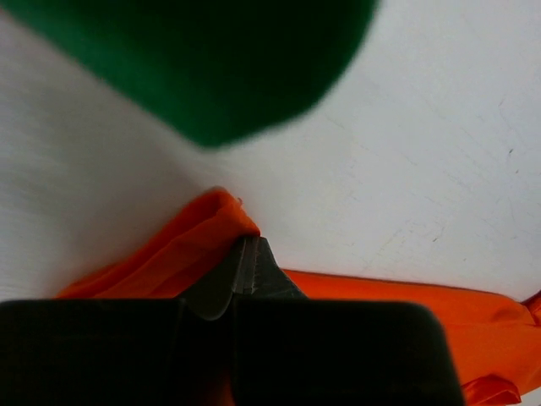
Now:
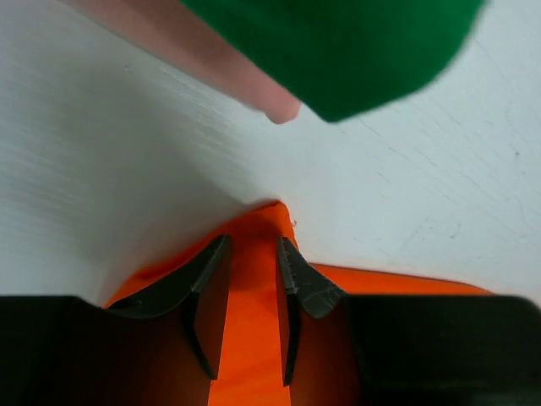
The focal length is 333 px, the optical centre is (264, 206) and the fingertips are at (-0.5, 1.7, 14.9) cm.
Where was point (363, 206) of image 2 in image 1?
[332, 209]
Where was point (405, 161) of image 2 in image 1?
[379, 160]
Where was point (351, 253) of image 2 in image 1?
[318, 257]
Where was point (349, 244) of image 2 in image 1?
[316, 248]
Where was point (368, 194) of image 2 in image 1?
[337, 195]
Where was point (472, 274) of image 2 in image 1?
[456, 277]
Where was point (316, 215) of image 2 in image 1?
[276, 215]
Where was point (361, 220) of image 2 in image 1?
[329, 223]
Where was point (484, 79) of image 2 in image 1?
[476, 66]
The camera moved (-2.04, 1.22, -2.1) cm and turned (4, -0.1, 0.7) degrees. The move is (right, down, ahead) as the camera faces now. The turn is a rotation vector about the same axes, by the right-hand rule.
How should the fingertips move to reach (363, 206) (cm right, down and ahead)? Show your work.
Match in image 1: (332, 209)
Lens distortion: small
Corrected for the turn = (332, 209) rotated by (-4, 0.1, -0.7) degrees = (333, 231)
Disparity in x = 333 − 363 = -30 px
Pixels from centre = 333 − 264 = 69 px
Depth = (focal length × move right − pixels from centre × move ahead) ÷ disparity = (333 × (-2.04) − 69 × (-2.1)) ÷ (-30) = (-679.32 − (-144.9)) ÷ (-30) = -534.42 ÷ (-30) = 17.8 cm
Right of the camera = (x − centre x) × depth ÷ focal length = (363 − 264) × 17.8 ÷ 333 = 5.3 cm
Down from the camera = (y − centre y) × depth ÷ focal length = (206 − 206) × 17.8 ÷ 333 = 0.0 cm
Offset = (right, down, depth) − fingertips = (5.3, 0.0, 17.8) − (-0.5, 1.7, 14.9) = (5.8, -1.7, 2.9) cm
Between the fingers? no
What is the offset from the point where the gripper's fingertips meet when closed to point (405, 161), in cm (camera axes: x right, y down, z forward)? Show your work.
Match in image 1: (379, 160)
Lens distortion: small
Corrected for the turn = (379, 160) rotated by (-4, 0.1, -0.7) degrees = (378, 182)
Disparity in x = 378 − 405 = -27 px
Pixels from centre = 378 − 264 = 114 px
Depth = (focal length × move right − pixels from centre × move ahead) ÷ disparity = (333 × (-2.04) − 114 × (-2.1)) ÷ (-27) = (-679.32 − (-239.4)) ÷ (-27) = -439.92 ÷ (-27) = 16.3 cm
Right of the camera = (x − centre x) × depth ÷ focal length = (405 − 264) × 16.3 ÷ 333 = 6.9 cm
Down from the camera = (y − centre y) × depth ÷ focal length = (161 − 206) × 16.3 ÷ 333 = -2.2 cm
Offset = (right, down, depth) − fingertips = (6.9, -2.2, 16.3) − (-0.5, 1.7, 14.9) = (7.4, -3.9, 1.4) cm
Between the fingers? no
